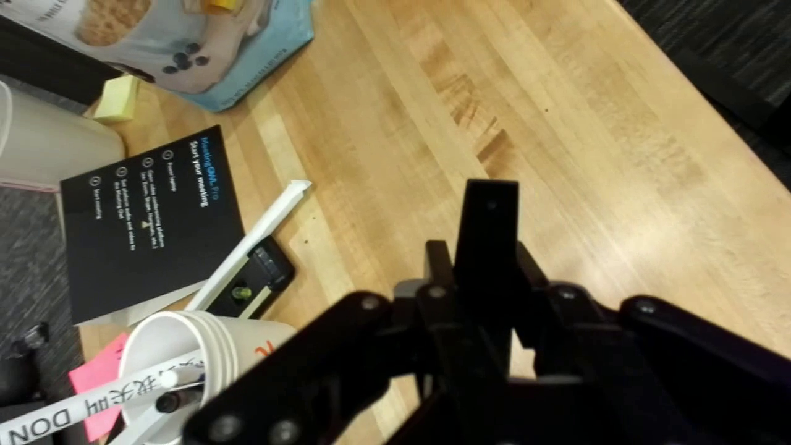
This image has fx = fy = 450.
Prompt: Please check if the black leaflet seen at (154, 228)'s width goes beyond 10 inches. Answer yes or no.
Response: No

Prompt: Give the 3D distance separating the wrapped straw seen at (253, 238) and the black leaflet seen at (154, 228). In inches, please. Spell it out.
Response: Five inches

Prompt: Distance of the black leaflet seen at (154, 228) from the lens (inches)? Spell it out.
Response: Seventeen inches

